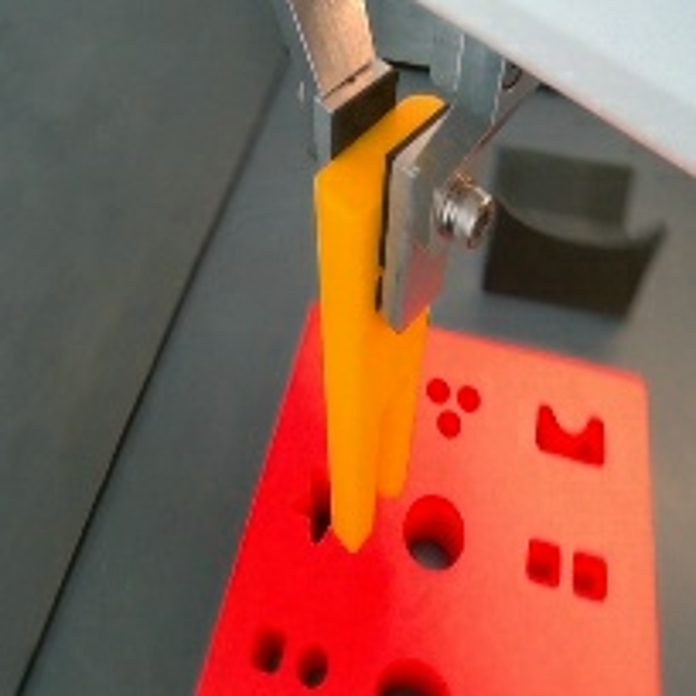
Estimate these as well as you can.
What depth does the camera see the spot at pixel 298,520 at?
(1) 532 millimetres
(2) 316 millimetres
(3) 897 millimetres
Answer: (2)
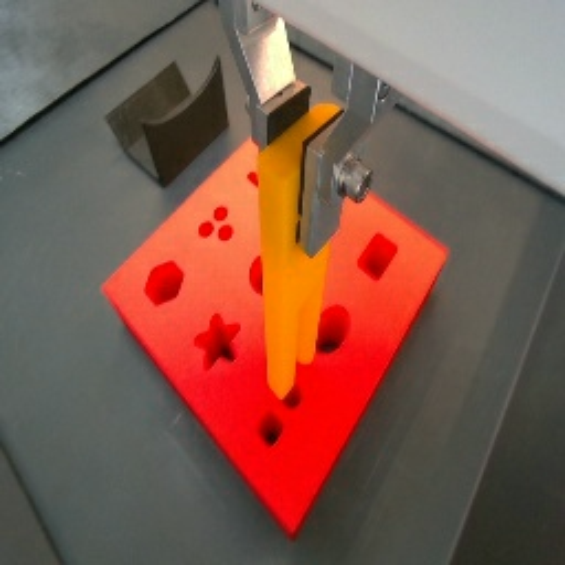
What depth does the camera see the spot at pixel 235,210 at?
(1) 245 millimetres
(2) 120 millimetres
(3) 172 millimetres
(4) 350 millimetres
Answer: (4)
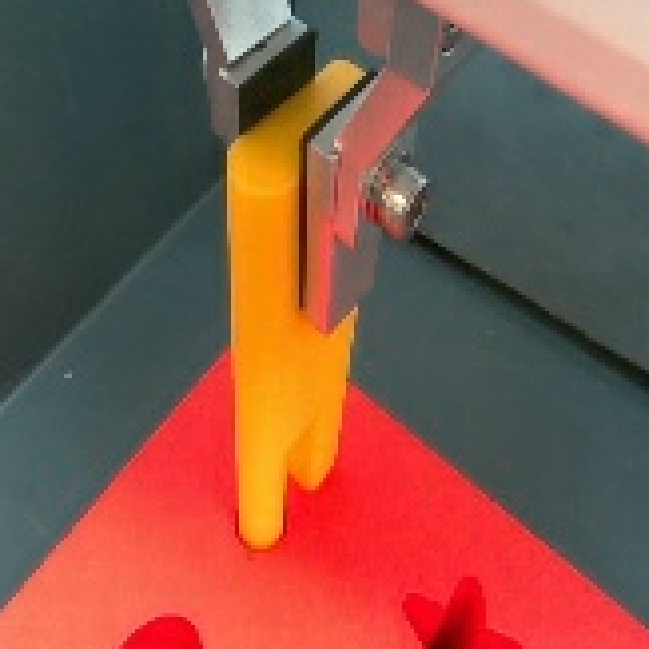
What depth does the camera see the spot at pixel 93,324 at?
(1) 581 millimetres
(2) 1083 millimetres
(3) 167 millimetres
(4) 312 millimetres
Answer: (4)
